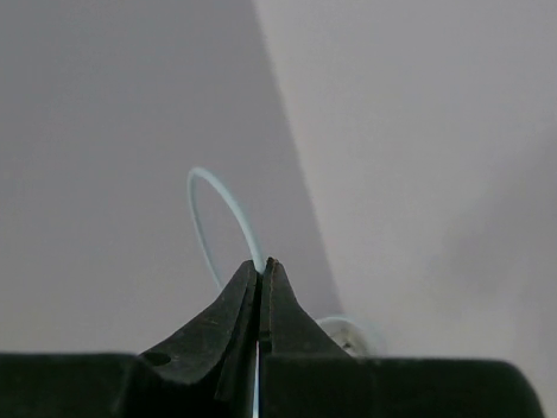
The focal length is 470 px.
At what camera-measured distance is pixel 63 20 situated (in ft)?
1.115

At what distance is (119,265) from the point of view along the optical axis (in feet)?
1.518

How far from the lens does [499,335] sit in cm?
37.0

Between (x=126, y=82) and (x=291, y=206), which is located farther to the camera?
(x=291, y=206)

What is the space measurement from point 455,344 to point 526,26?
337mm

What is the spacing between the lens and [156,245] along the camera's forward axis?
47.5cm

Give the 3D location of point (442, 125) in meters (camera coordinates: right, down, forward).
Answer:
(0.101, -0.051, 0.287)

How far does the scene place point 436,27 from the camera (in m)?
0.248

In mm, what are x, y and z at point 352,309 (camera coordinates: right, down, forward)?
(110, 151, 699)

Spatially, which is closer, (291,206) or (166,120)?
(166,120)

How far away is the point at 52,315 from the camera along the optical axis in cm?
44.7

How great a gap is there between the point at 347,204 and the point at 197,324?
0.404 m

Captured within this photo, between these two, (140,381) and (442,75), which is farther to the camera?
(442,75)

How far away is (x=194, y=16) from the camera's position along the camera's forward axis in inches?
15.46

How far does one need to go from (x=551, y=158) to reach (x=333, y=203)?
11.76 inches

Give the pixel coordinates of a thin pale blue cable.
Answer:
(230, 198)

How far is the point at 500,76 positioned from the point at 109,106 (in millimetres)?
296

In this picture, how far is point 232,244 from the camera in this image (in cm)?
52.4
